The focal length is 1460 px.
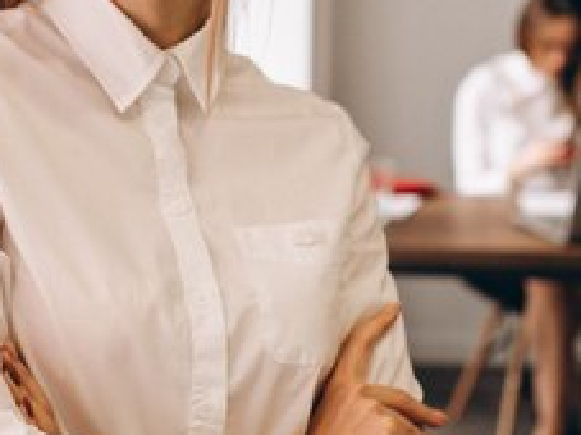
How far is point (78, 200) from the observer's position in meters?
1.15

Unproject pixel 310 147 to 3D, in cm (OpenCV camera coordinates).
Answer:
(2, -7, 134)

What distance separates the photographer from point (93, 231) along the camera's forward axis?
1.15 meters

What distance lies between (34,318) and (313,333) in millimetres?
247

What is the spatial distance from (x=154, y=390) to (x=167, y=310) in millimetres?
64

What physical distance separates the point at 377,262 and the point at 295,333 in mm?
188

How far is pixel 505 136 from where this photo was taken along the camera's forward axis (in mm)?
4213

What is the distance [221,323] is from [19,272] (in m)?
0.17

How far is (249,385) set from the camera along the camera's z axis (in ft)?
4.02

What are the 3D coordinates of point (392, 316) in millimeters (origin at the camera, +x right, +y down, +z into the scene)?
(96, 92, 1365)

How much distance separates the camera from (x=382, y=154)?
5201 mm

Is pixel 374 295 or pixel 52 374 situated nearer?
pixel 52 374

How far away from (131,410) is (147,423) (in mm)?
21

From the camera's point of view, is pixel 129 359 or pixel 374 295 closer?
pixel 129 359

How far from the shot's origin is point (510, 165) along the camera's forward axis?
13.7ft

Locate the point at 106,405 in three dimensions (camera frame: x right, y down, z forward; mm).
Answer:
(-145, 148, 1158)

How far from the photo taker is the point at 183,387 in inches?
46.4

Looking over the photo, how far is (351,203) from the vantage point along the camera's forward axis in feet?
4.41

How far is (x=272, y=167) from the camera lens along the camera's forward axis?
4.25 ft

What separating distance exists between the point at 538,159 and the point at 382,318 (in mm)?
2646
